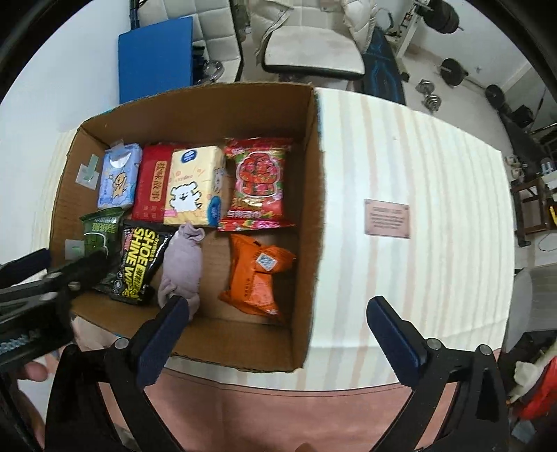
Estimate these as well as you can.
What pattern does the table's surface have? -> It has pale stripes running along it.
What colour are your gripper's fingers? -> Black.
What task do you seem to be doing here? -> I seem to be packing packets and other small items into a cardboard box, or taking them out.
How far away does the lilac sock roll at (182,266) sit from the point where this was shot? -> 22.4 centimetres
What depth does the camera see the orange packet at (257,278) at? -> 21.7 centimetres
